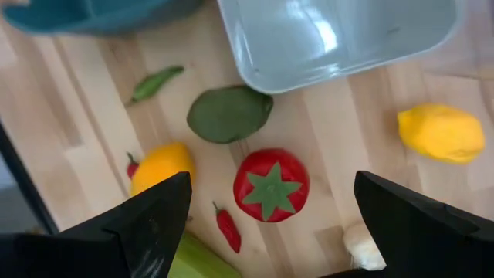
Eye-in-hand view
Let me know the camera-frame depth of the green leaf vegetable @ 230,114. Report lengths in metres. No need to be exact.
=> 0.21 metres.
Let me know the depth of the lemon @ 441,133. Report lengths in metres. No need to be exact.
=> 0.20 metres.
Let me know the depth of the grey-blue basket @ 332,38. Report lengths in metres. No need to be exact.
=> 0.22 metres.
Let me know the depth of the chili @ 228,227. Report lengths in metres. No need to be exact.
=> 0.27 metres.
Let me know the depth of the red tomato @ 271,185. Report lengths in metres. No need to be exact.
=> 0.20 metres.
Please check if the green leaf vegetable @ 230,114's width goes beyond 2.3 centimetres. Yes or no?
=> Yes.
